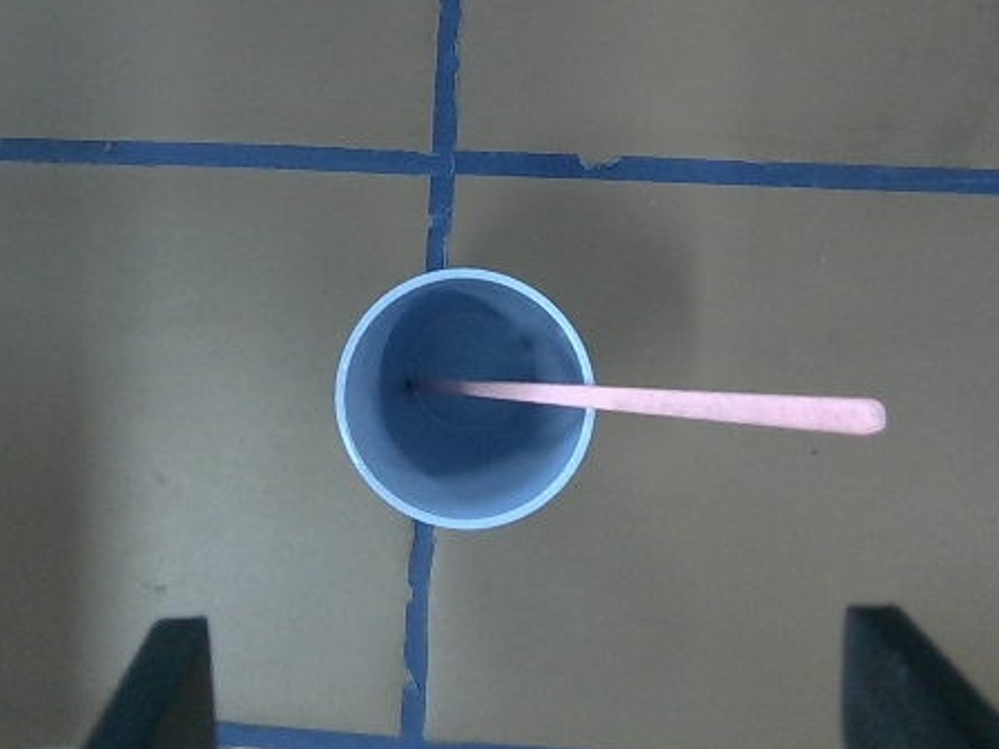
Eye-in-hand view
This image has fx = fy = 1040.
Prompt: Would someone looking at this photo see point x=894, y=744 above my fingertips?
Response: No.

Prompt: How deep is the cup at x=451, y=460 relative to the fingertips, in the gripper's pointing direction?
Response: 0.223 m.

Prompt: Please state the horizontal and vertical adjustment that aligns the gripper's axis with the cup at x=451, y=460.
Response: Left 0.010 m and down 0.042 m.

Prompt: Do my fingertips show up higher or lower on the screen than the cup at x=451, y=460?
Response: Lower.

